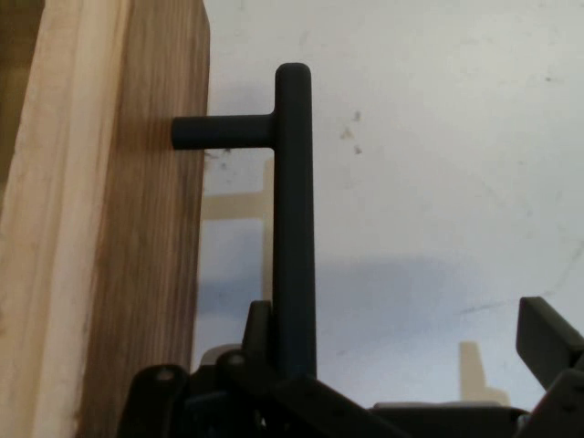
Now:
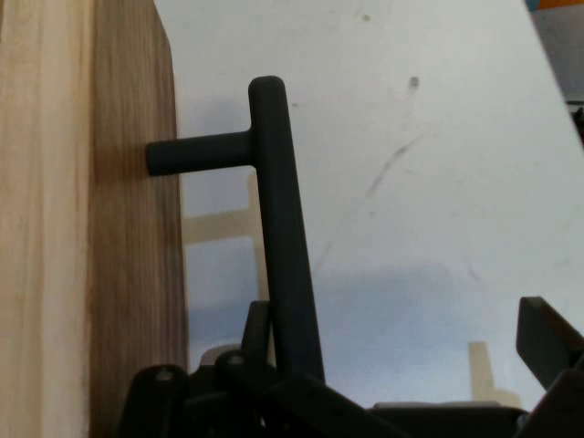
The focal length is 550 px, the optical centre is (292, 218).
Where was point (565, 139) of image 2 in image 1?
out of view
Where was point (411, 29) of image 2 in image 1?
out of view
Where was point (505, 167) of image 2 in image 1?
out of view
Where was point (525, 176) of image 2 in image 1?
out of view
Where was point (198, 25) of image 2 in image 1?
out of view
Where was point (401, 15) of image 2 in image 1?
out of view
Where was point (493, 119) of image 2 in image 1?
out of view
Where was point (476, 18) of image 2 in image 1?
out of view
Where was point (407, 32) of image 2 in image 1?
out of view
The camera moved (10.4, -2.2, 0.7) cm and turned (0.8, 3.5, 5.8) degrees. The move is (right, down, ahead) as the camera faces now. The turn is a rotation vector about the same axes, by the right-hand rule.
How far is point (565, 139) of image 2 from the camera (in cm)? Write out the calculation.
In image 1: out of view, so can't triangulate
Estimated depth ~ 27.1 cm
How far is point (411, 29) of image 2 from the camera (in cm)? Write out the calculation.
In image 1: out of view, so can't triangulate
Estimated depth ~ 30.3 cm
